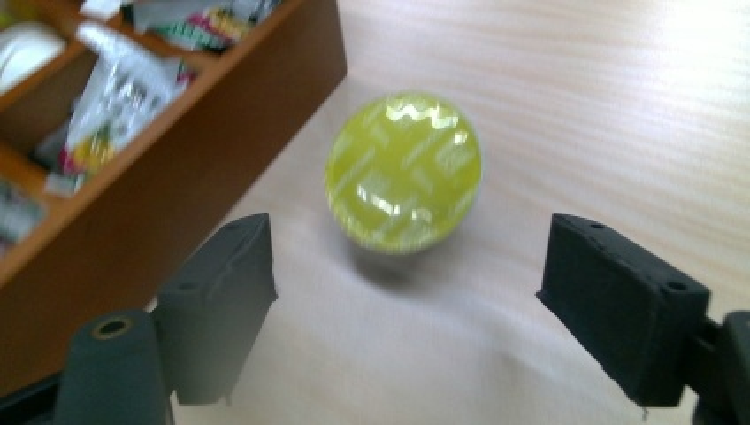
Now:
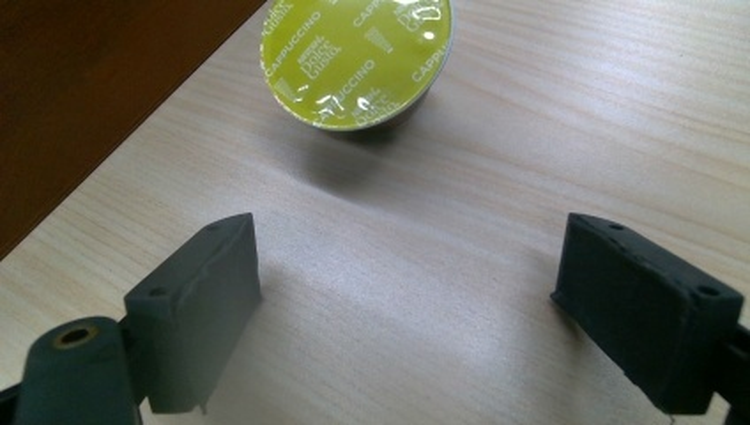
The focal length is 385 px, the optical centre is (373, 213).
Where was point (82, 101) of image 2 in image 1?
[186, 206]
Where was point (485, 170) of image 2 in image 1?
[511, 273]
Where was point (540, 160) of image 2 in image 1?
hidden
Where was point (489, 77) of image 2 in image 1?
[520, 180]
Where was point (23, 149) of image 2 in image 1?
[145, 247]
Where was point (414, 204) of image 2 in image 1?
[447, 302]
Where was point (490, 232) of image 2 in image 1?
[512, 334]
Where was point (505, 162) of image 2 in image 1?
[529, 266]
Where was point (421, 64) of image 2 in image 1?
[455, 204]
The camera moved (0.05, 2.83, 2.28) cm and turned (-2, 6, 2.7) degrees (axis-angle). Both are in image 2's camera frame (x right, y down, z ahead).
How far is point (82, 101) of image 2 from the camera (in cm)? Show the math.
Match in image 1: (186, 206)
Lens distortion: small
With the camera's turn undone = (186, 206) rotated by (2, -6, -2.7) degrees = (133, 202)
Parallax in y = 202 - 101 = 101 px
Pixels from centre = 202 - 213 = -11 px
Depth = (focal length × move down - pixels from centre × move ahead) / parallax = (385 × 2.83 - (-11) × 2.28) / 101 = (1089.55 - (-25.08)) / 101 = 1114.63 / 101 = 11.0 cm
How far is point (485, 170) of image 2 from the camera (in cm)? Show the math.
Match in image 1: (511, 273)
Lens distortion: small
With the camera's turn undone = (511, 273) rotated by (2, -6, -2.7) degrees = (469, 252)
Parallax in y = 252 - 170 = 82 px
Pixels from centre = 252 - 213 = 39 px
Depth = (focal length × move down - pixels from centre × move ahead) / parallax = (385 × 2.83 - 39 × 2.28) / 82 = (1089.55 - 88.92) / 82 = 1000.63 / 82 = 12.2 cm
